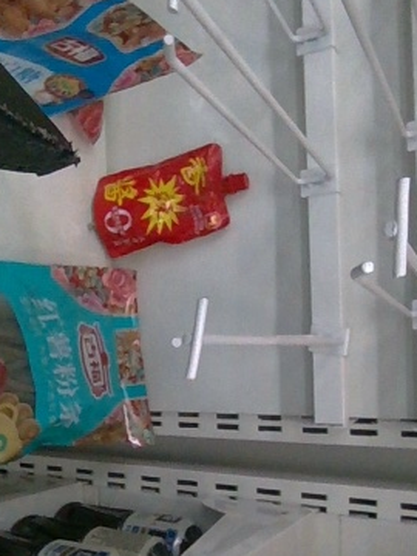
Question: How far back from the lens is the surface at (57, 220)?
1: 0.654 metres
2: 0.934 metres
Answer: 1: 0.654 metres

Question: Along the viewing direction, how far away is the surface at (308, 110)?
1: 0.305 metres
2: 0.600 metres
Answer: 2: 0.600 metres

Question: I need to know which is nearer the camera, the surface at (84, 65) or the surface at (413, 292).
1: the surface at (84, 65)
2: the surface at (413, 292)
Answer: 1: the surface at (84, 65)

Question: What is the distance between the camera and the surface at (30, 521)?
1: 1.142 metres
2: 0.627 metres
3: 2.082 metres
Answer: 2: 0.627 metres

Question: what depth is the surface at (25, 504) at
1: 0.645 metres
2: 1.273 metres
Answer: 1: 0.645 metres

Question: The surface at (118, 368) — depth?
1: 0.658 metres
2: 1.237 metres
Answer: 1: 0.658 metres

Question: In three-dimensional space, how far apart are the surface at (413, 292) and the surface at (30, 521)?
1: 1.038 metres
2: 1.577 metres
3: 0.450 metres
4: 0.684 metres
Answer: 3: 0.450 metres

